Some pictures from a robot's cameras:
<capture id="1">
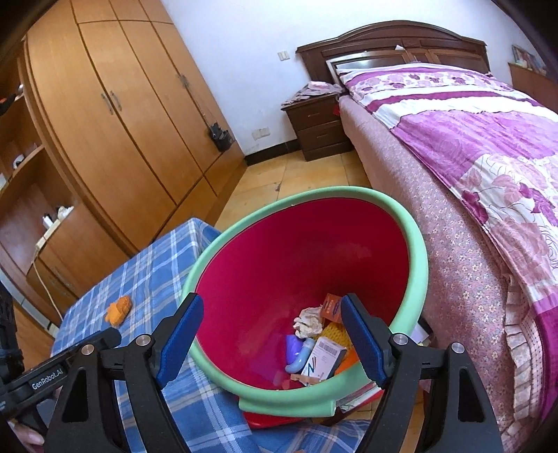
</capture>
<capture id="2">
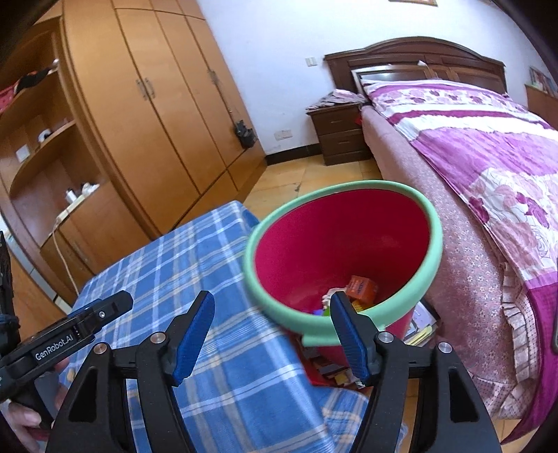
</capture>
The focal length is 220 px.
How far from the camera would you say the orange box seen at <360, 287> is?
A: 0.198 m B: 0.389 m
B
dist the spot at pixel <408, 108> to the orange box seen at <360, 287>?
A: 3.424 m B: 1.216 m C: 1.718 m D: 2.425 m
B
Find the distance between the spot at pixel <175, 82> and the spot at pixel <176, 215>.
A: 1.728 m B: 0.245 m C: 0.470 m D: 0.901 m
D
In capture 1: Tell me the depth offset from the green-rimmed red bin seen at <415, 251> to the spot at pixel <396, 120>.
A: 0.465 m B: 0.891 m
A
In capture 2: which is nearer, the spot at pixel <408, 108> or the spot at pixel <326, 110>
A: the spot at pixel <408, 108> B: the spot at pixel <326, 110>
A
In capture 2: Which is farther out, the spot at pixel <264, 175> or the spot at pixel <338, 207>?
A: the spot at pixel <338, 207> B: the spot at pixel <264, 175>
B
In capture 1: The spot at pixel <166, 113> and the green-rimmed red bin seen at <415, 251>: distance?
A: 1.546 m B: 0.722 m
A
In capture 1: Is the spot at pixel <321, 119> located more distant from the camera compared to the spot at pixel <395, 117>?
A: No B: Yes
B
